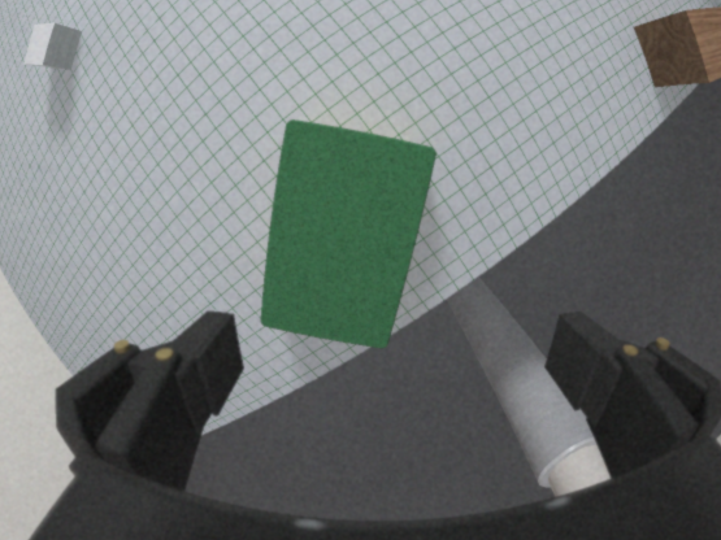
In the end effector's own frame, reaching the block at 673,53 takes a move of 20 cm to the right, 15 cm up and 8 cm forward.
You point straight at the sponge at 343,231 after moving 2 cm to the left and 2 cm up.
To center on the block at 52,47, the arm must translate left.
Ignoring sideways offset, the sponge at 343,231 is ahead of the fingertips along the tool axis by 7 cm.
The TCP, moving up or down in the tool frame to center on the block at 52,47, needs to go 16 cm up.
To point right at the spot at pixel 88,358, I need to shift 28 cm to the left and 11 cm down.
